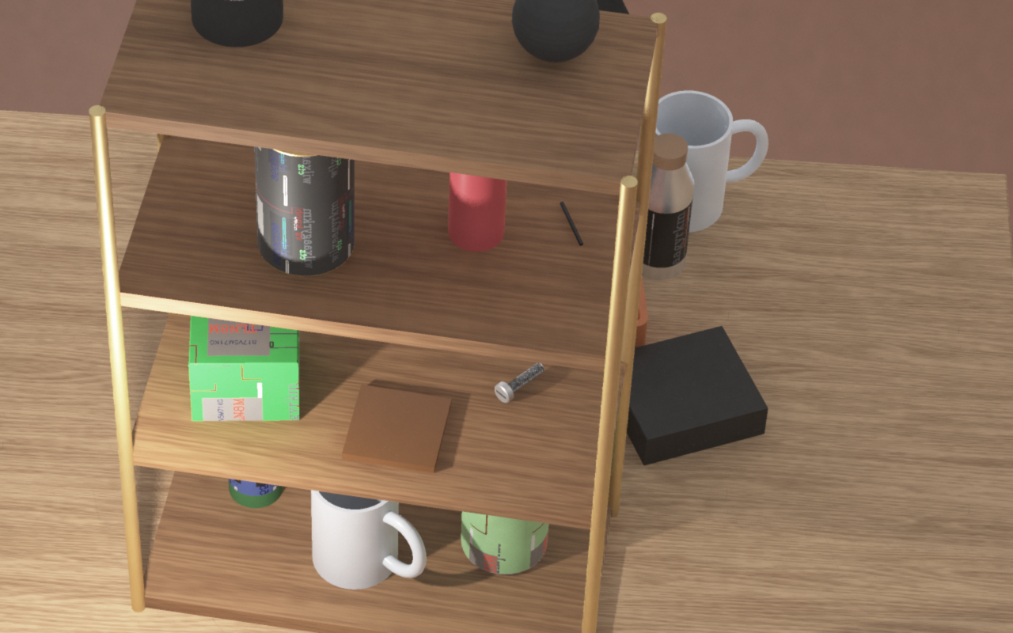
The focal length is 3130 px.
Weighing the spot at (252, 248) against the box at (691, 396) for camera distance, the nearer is the spot at (252, 248).
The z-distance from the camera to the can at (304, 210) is 2.07 meters.
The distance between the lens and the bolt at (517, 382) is 2.27 meters.
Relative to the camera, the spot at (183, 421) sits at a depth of 2.25 meters.
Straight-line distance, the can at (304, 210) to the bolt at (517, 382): 0.27 meters.
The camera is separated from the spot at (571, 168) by 1.96 meters.
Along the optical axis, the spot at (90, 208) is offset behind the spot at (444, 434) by 0.39 meters.
